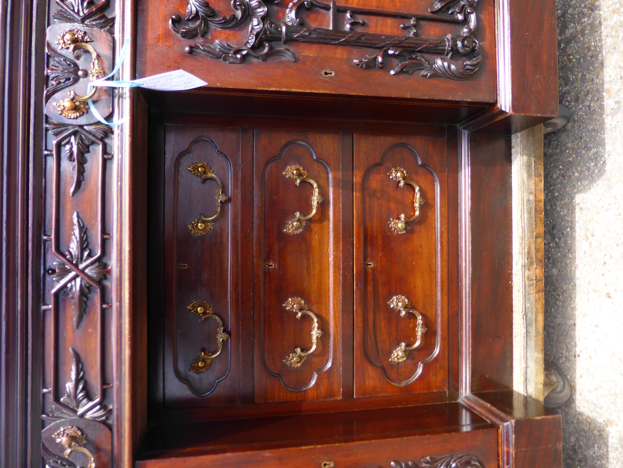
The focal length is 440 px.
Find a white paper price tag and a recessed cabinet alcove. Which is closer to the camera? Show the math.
White paper price tag: pixel (171, 81), depth ≈ 54.6 cm
Recessed cabinet alcove: pixel (298, 267), depth ≈ 69.7 cm
Depths: 54.6 < 69.7
Answer: white paper price tag
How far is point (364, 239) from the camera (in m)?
0.715
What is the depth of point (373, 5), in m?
0.600
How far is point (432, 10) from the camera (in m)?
0.608
